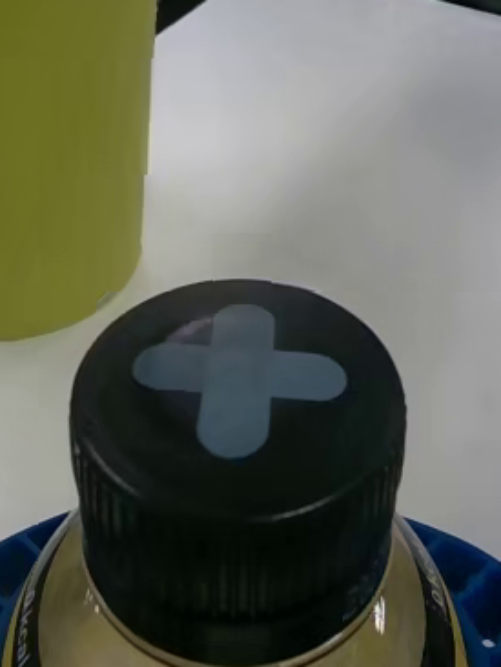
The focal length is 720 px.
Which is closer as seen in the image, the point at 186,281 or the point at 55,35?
the point at 55,35

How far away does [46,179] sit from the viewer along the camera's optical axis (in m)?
0.33

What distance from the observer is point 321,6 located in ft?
2.40

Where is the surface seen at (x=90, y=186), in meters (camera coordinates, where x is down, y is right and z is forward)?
(-0.072, -0.079, 0.347)

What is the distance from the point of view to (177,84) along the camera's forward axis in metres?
0.60

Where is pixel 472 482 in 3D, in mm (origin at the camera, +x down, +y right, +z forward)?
(73, 111, 362)

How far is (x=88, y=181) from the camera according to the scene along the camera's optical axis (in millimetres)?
344

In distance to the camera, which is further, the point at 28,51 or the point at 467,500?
the point at 467,500

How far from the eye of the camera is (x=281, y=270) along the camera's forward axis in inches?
17.89

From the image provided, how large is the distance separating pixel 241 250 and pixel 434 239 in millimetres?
133

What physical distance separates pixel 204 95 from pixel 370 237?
0.21 metres

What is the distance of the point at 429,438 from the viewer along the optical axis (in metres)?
0.38

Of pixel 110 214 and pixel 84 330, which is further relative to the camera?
pixel 84 330

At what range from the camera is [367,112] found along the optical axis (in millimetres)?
592

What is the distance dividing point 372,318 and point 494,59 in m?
0.39

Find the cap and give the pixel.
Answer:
(239, 449)

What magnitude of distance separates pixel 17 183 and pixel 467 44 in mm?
536

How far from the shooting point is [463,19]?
73.1cm
